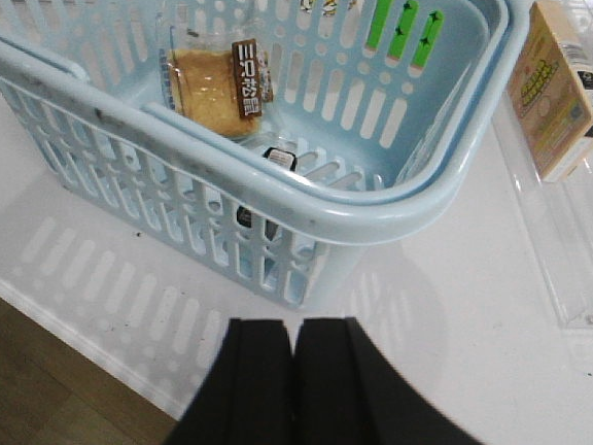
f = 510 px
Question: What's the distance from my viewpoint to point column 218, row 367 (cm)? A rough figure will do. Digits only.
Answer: 9

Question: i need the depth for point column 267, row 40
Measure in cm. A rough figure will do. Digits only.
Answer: 42

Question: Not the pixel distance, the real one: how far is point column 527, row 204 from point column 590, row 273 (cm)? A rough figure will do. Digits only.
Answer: 8

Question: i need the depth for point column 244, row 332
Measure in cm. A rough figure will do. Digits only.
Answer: 11

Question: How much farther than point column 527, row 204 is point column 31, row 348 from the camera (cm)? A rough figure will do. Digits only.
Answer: 67

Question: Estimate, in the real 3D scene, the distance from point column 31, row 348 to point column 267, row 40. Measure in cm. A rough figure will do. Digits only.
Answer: 101

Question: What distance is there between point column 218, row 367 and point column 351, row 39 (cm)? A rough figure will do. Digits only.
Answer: 35

